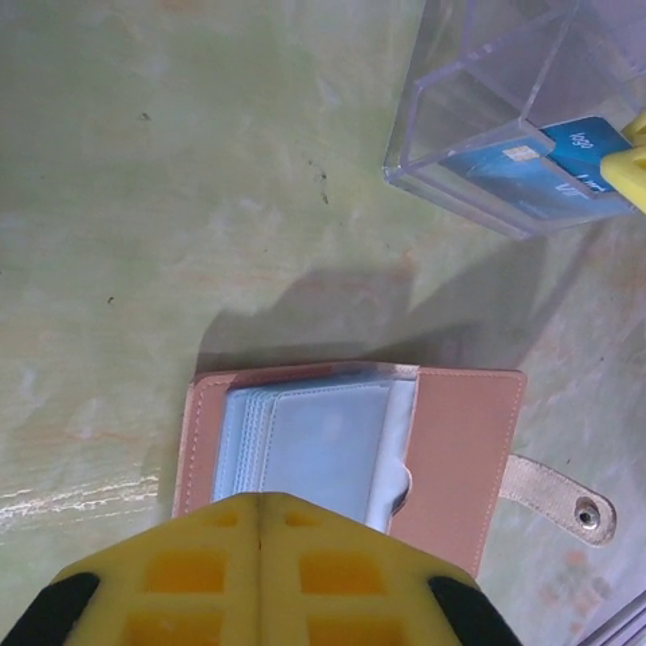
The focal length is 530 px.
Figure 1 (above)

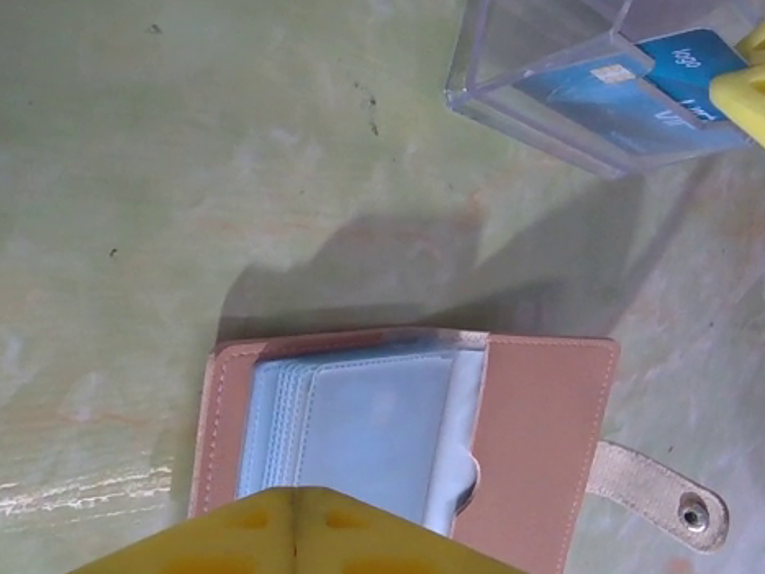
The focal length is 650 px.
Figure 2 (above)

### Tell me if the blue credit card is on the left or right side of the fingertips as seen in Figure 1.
Right.

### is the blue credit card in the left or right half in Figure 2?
Right.

